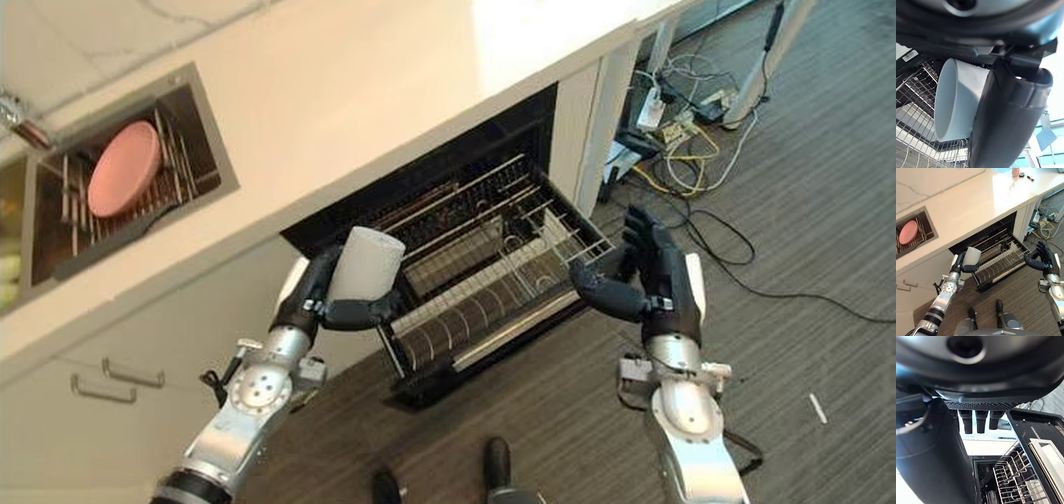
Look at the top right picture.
The point at (1031, 77) is at a depth of 0.056 meters.
The point at (956, 131) is at a depth of 0.085 meters.
The point at (1024, 140) is at a depth of 0.061 meters.
The point at (1001, 33) is at a depth of 0.047 meters.
The point at (910, 18) is at a depth of 0.044 meters.
The point at (976, 100) is at a depth of 0.085 meters.
In camera coordinates, the point at (937, 24) has a depth of 0.048 meters.
